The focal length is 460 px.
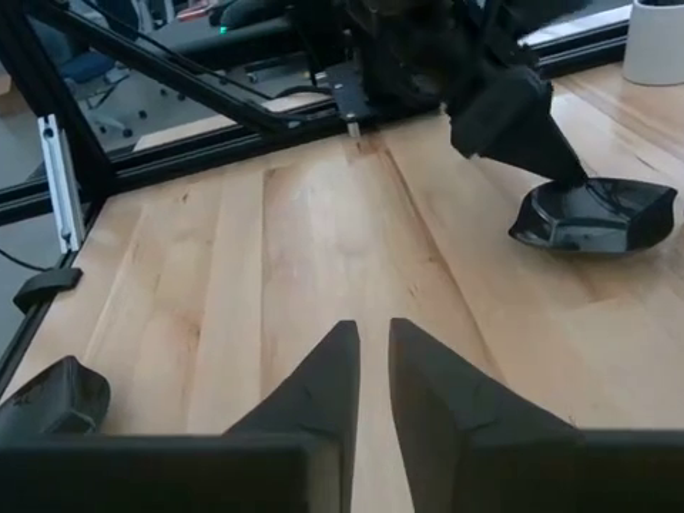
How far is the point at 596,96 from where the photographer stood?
0.481 metres

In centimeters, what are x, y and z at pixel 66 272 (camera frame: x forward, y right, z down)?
(41.9, -25.5, 1.5)

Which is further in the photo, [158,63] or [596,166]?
[158,63]

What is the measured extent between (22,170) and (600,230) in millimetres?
3453

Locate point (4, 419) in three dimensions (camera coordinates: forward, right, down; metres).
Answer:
(0.267, -0.201, 0.097)

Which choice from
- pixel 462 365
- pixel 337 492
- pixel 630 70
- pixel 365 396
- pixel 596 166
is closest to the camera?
pixel 337 492

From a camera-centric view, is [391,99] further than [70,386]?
Yes

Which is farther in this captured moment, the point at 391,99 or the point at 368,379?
the point at 391,99

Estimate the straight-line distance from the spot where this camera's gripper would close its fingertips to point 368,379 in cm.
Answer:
17.0

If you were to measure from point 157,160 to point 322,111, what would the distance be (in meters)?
0.212

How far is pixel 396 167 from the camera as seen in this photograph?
1.491 ft

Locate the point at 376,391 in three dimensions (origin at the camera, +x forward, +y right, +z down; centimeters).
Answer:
(26.3, 2.0, 7.7)

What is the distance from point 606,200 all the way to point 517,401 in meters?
0.288

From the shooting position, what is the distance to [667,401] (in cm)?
22.6

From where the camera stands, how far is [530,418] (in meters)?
0.063

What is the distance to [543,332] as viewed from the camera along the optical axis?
27.1 centimetres

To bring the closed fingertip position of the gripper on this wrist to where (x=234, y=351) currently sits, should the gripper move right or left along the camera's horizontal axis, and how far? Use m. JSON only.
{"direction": "left", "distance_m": 0.080}

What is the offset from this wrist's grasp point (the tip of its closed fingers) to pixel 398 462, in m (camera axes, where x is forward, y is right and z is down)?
(0.119, 0.020, 0.083)

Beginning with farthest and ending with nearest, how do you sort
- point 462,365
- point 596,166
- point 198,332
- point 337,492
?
point 596,166 → point 198,332 → point 462,365 → point 337,492

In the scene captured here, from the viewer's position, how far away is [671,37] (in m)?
0.442

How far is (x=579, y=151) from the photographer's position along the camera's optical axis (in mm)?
411

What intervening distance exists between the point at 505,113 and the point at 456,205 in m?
0.134

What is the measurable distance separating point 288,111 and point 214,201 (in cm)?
17.0

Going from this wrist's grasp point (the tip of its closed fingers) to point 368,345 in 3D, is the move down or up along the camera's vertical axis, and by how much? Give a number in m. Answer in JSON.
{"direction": "down", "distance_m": 0.037}

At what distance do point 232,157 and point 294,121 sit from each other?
8.3 centimetres

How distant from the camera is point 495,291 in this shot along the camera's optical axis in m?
0.304

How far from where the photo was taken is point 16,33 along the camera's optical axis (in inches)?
17.22
